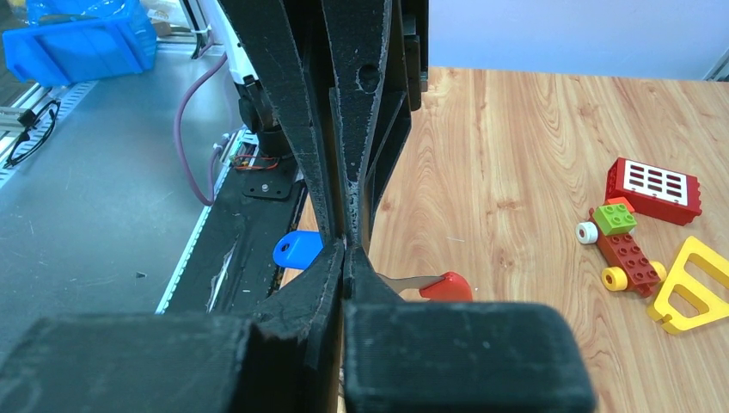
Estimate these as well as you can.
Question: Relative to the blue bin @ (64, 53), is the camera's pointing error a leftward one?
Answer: No

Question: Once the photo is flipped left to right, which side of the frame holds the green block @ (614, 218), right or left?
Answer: Left

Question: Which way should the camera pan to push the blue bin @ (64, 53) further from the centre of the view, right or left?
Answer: Right

